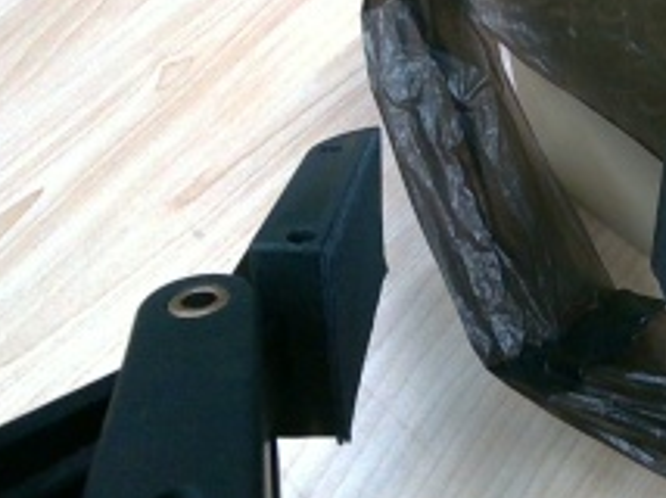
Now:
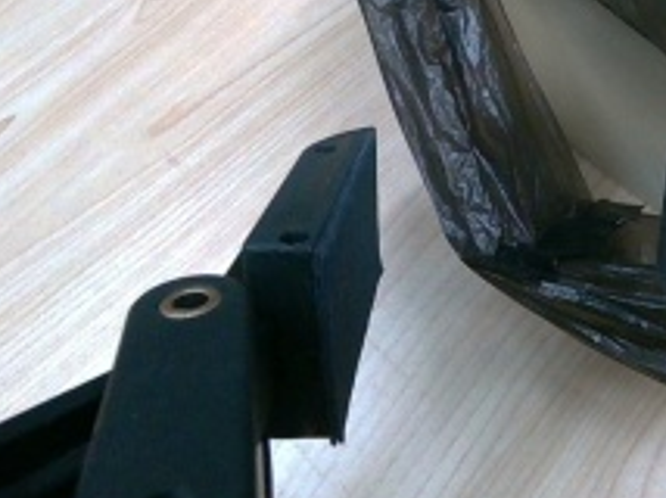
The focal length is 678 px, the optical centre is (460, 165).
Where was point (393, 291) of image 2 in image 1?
[418, 368]
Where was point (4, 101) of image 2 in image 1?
[32, 173]
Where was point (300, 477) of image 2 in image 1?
out of view
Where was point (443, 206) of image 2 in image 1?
[467, 313]
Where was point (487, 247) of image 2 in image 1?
[511, 350]
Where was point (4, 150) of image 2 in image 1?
[34, 225]
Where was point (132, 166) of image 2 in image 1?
[158, 240]
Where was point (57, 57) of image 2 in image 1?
[82, 127]
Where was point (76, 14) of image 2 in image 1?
[99, 81]
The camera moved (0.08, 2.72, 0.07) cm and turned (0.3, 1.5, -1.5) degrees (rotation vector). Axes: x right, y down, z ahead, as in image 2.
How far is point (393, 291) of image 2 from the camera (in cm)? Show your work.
In image 1: (418, 368)
Lens distortion: small
Corrected for the turn = (418, 368) rotated by (-0.3, -1.5, 1.5) degrees = (395, 371)
Shift in y = 371 - 291 = 80 px
Pixels from centre = 371 - 165 = 206 px
Depth = (focal length * move down - pixels from centre * move ahead) / shift = (678 * 2.72 - 206 * 0.07) / 80 = (1844.16 - 14.42) / 80 = 1829.74 / 80 = 22.9 cm
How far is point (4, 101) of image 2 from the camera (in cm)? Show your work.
In image 1: (32, 173)
Lens distortion: small
Corrected for the turn = (32, 173) rotated by (-0.3, -1.5, 1.5) degrees = (7, 165)
Shift in y = 165 - 101 = 64 px
Pixels from centre = 165 - 165 = 0 px
Depth = (focal length * move down - pixels from centre * move ahead) / shift = (678 * 2.72 - 0 * 0.07) / 64 = (1844.16 - 0) / 64 = 1844.16 / 64 = 28.8 cm
